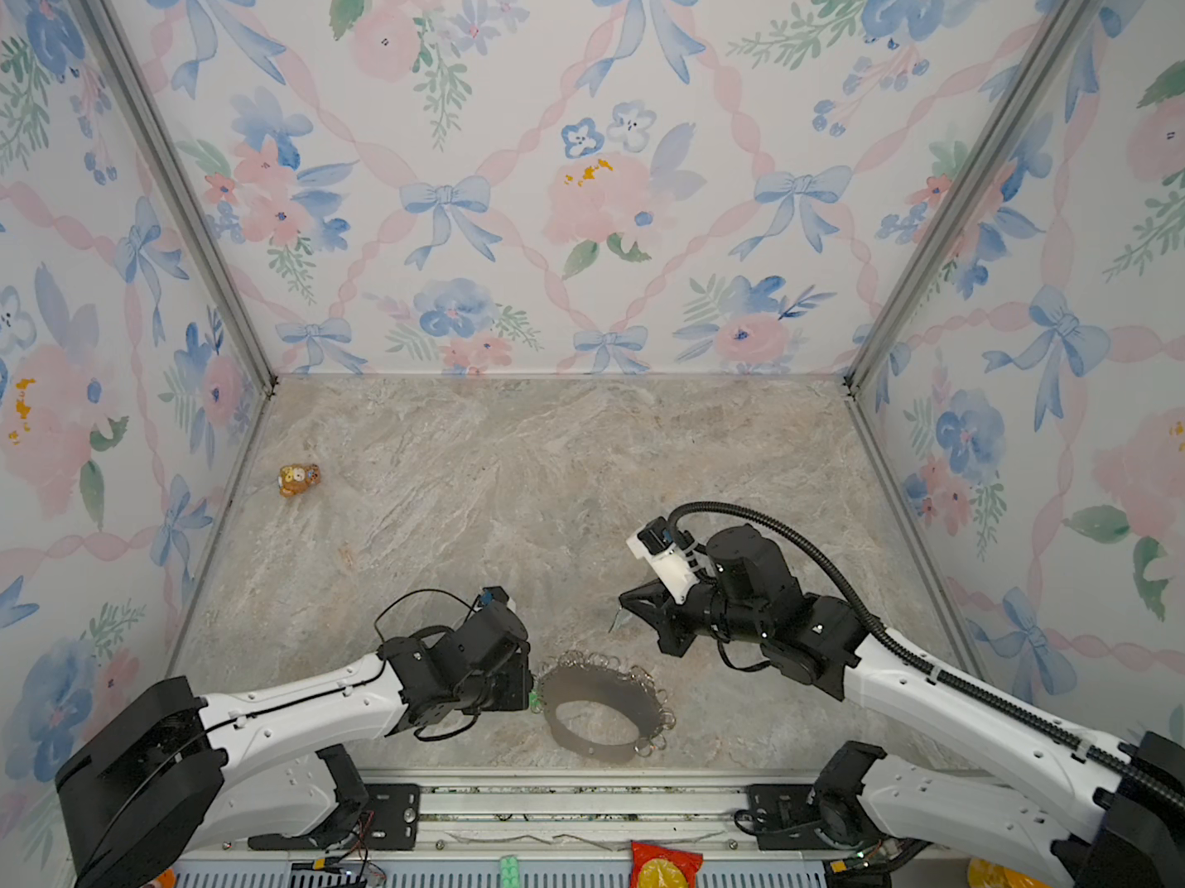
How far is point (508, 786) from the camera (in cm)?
79.4
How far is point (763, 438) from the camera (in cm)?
114.6
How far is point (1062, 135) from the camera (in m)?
0.798
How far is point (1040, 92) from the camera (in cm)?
82.0
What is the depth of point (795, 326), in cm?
119.1
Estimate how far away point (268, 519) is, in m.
1.033
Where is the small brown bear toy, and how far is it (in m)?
(292, 479), 1.036 m
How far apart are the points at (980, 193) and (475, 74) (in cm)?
76.8
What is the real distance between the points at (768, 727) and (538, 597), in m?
0.359
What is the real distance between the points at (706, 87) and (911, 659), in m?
0.755
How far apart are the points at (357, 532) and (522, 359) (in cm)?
47.0
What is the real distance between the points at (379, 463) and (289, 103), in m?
0.571
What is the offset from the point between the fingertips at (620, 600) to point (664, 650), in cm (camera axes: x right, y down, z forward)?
3.7, 3.5, -8.3
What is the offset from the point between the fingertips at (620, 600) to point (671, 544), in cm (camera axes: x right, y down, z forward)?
4.2, -8.7, -10.0
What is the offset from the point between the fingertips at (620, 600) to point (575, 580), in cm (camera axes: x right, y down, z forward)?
-4.4, 1.5, 17.9
